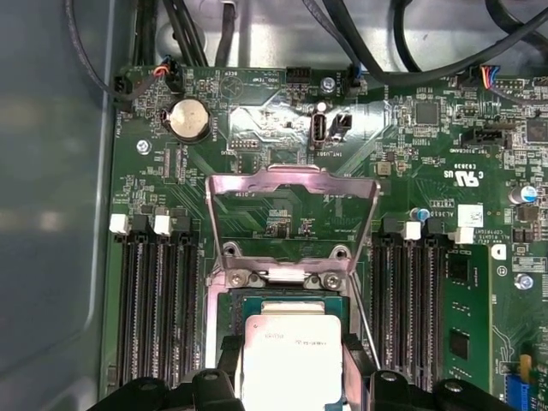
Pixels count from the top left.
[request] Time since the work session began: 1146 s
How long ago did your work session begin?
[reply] 1146 seconds ago
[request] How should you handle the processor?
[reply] Hold it by its edges and keep it level, without touching its contacts.
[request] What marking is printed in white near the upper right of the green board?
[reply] A UL-style certification logo
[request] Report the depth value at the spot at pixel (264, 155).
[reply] 17 centimetres
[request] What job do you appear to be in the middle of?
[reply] I seem to be installing or removing a processor at the socket on a circuit board.
